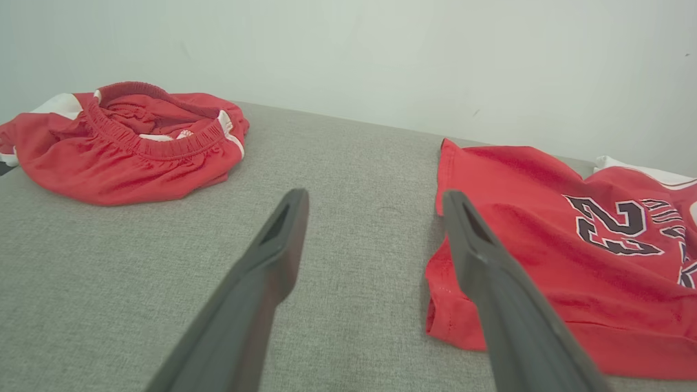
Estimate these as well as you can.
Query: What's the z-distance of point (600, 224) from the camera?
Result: 32.7 cm.
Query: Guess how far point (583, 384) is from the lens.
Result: 5.2 cm.
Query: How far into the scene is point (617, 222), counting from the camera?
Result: 33.1 cm.
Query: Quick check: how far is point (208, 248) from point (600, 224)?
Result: 37.2 cm.
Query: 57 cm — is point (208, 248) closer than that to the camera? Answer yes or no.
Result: Yes.
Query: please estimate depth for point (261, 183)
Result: 31.2 cm.
